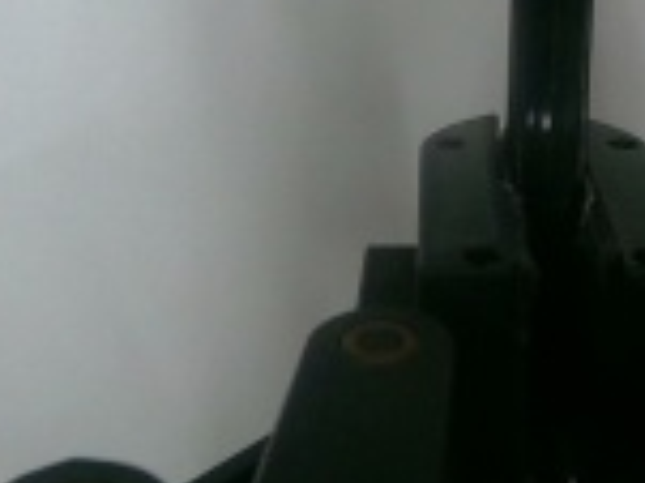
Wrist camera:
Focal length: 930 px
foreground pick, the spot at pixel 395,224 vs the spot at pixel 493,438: The spot at pixel 493,438
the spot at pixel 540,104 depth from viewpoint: 8.5 cm
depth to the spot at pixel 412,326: 7.7 cm
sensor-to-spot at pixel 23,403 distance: 20.8 cm
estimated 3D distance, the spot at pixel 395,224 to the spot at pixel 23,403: 8.7 cm
